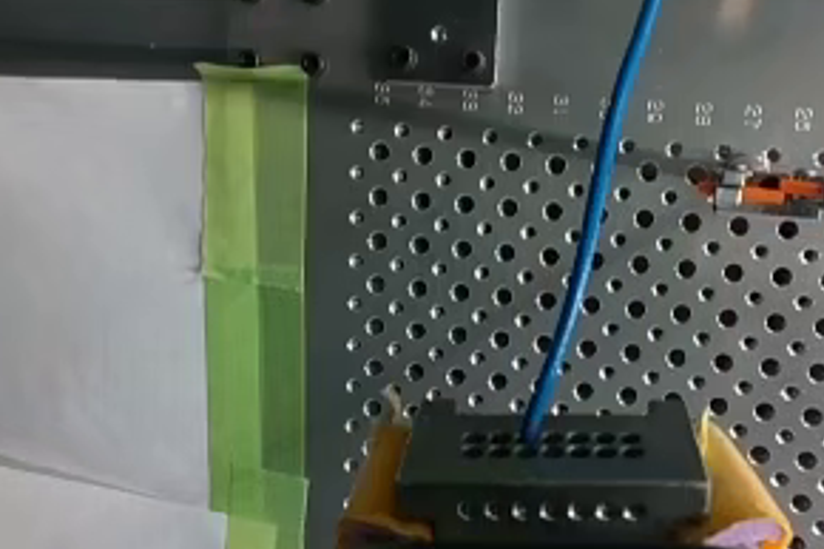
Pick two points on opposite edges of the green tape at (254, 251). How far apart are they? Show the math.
Real size ≈ 4.9 cm
Edges: (210, 357), (306, 355)
Size in the image = √((306 - 210)² + (357 - 355)²) = 96 px
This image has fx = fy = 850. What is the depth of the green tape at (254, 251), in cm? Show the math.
Depth = focal length · real size / size in the image = 850 · 4.9 / 96 = 43.4 cm
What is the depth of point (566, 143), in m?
0.37
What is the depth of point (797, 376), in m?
0.37
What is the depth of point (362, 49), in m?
0.37
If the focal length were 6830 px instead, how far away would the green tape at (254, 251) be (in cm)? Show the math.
Depth = focal length · real size / size in the image = 6830 · 4.9 / 96 = 348.6 cm
